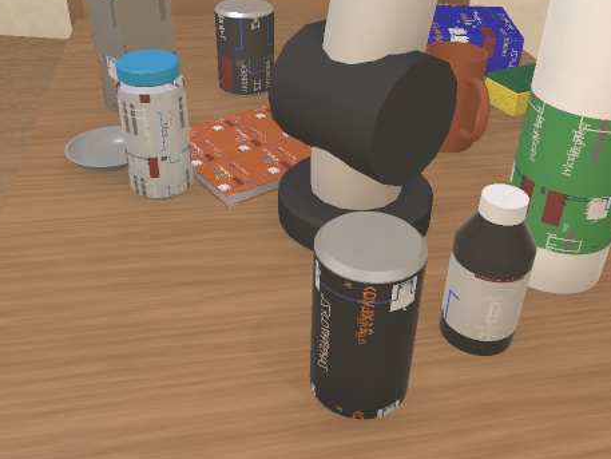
Question: Is the spot at (455, 44) or the jar at pixel (154, 123) the nearer one?
Answer: the jar at pixel (154, 123)

Question: Depth to the spot at (475, 26), please. No need to be exact.
Answer: approximately 89 cm

Question: Does the spot at (453, 257) appear closer to the camera than the spot at (92, 214) in this picture? Return a boolean.
Answer: true

